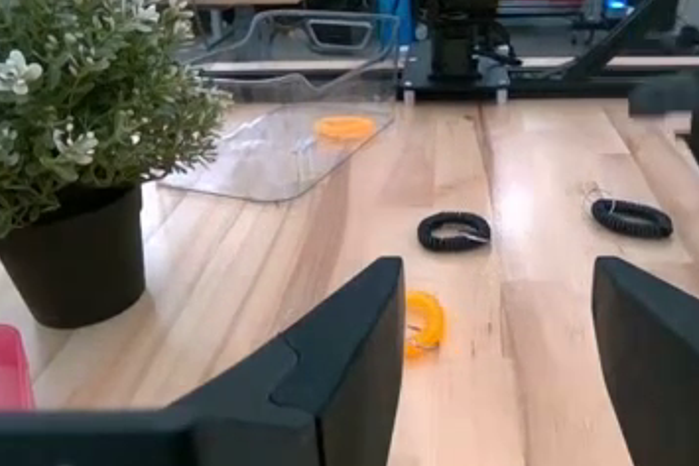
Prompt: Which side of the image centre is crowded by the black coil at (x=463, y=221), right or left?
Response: right

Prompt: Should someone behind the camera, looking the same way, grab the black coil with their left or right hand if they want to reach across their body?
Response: left

